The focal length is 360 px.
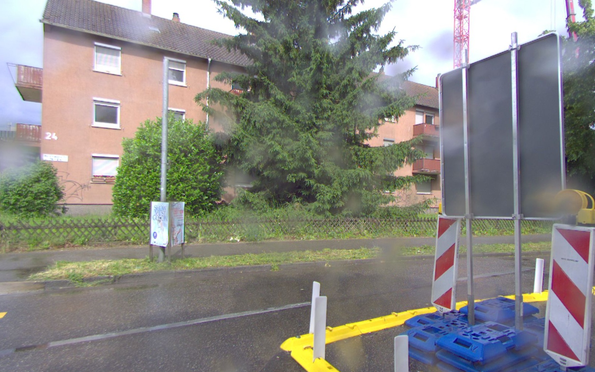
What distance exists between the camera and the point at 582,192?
26.2m

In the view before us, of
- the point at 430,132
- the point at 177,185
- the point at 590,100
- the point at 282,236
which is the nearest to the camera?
the point at 282,236

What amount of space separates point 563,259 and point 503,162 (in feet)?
3.36

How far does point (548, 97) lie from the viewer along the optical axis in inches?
130

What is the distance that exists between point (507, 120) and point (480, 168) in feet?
1.69

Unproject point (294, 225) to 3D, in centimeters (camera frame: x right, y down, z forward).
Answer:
(-10, 129, 1224)

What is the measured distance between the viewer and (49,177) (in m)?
15.2

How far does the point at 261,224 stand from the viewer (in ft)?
37.2

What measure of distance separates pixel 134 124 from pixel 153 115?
3.67ft

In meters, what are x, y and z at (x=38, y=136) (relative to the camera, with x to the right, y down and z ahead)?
(-12.50, -2.28, 17.74)

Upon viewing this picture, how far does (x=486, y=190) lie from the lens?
3.95 m

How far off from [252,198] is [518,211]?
1199 cm

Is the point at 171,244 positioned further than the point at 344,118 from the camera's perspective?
No

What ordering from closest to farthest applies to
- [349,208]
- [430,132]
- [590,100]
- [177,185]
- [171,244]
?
[171,244]
[349,208]
[177,185]
[590,100]
[430,132]

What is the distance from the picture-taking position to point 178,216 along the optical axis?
24.7 ft

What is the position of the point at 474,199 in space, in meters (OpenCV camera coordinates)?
(1.97, 0.14, 4.05)

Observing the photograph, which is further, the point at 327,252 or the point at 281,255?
the point at 327,252

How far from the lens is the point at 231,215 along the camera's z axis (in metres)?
12.1

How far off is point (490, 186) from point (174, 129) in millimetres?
14175

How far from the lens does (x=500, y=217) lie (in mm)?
3852

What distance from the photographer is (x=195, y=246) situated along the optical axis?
10.1m

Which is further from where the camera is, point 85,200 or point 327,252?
point 85,200

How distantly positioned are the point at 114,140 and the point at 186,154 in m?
6.09
